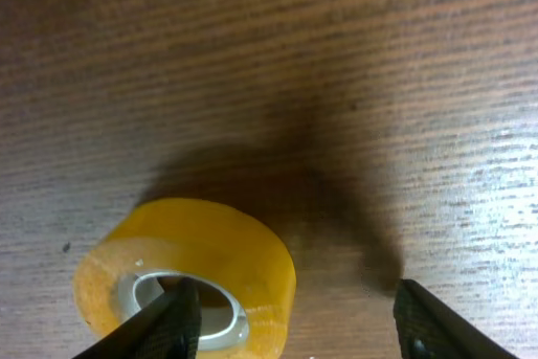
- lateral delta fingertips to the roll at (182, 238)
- Roughly 1.1in to the left.
